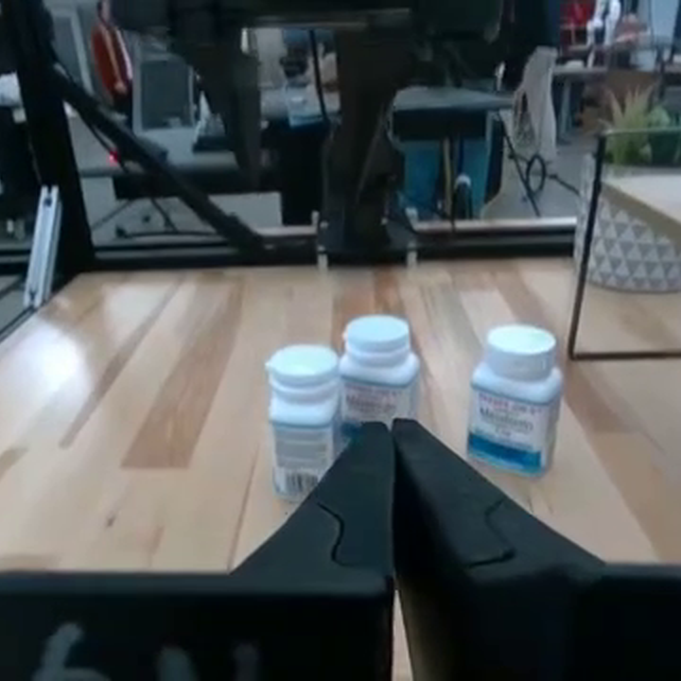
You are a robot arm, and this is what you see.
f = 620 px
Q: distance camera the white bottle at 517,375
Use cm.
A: 35.0 centimetres
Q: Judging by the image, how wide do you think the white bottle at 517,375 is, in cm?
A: 4.8 centimetres
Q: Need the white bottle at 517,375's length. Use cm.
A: 8.8 centimetres
